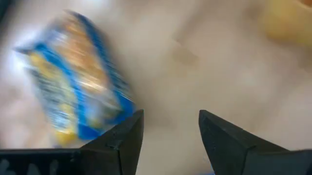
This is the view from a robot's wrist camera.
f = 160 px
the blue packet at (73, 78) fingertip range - 12.7 cm
